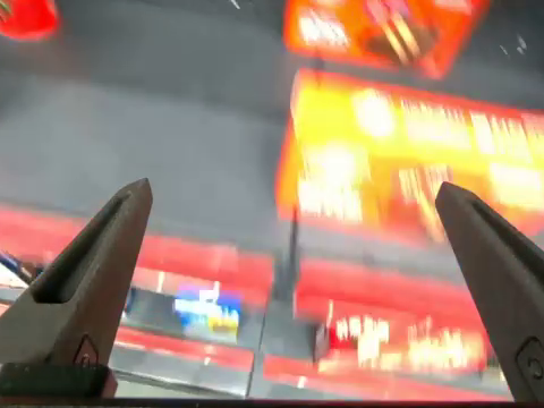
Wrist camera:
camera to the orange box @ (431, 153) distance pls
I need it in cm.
about 22.5 cm

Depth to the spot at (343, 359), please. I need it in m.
about 0.571 m

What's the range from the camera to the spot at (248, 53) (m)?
about 0.407 m

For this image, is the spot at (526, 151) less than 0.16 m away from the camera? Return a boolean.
false

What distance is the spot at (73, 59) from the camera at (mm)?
about 380 mm

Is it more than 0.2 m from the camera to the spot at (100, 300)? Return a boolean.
false

